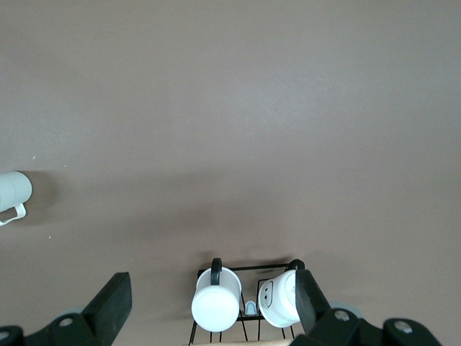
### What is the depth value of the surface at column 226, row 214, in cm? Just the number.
62.8

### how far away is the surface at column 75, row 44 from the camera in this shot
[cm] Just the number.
57.5

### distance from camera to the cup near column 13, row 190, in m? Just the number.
0.572

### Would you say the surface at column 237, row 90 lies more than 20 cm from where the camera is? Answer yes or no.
yes

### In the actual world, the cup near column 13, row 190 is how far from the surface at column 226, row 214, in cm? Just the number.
44.8

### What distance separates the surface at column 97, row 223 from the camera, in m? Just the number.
0.638

